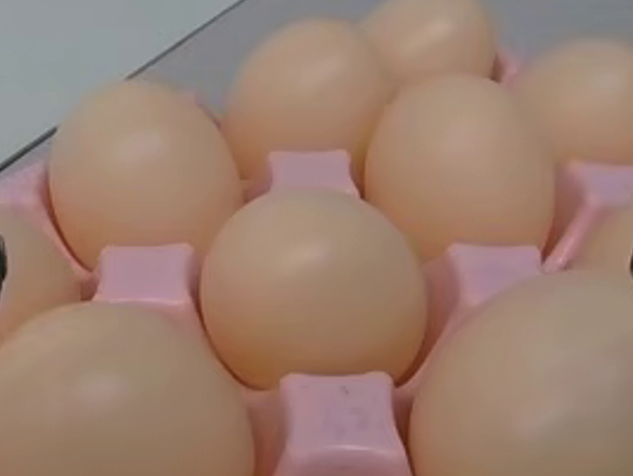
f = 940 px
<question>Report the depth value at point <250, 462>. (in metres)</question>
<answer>~0.137 m.</answer>
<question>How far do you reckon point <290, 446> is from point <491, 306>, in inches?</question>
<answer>~1.5 in.</answer>
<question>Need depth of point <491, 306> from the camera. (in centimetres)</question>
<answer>~14.7 cm.</answer>
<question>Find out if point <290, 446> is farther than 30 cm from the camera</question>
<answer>No.</answer>
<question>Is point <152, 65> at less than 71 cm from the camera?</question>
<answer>Yes.</answer>
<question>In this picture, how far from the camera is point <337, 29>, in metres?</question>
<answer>~0.205 m.</answer>
